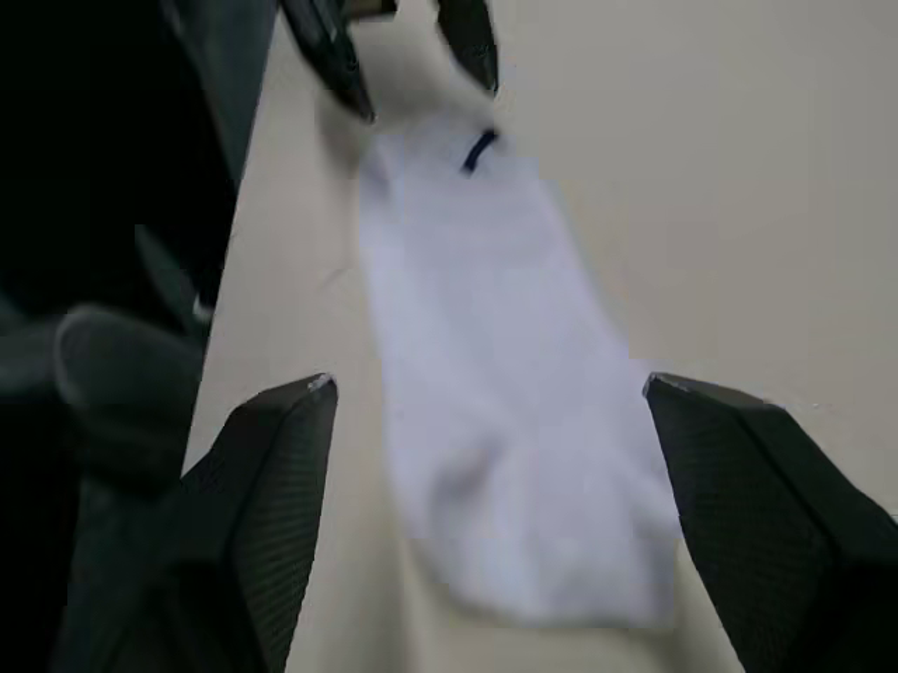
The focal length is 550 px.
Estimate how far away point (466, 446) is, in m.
0.151
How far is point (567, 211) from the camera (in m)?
0.213
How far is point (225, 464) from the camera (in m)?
0.065
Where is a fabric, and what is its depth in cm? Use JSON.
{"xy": [528, 473], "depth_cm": 14.5}
